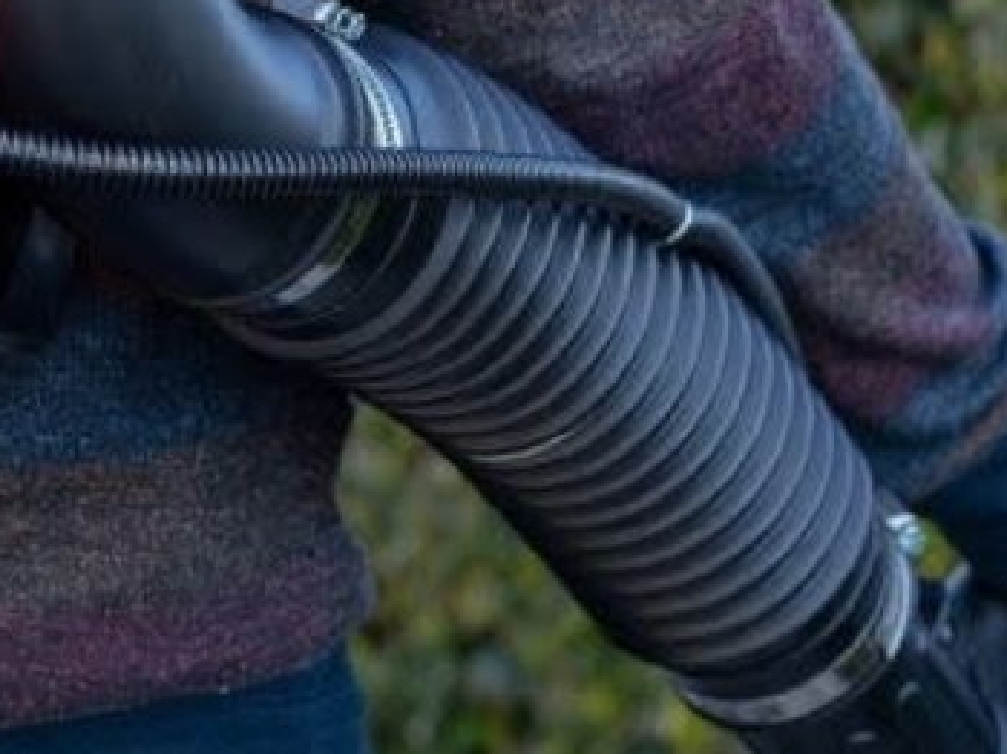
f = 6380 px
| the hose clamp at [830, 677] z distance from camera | 6.6 feet |
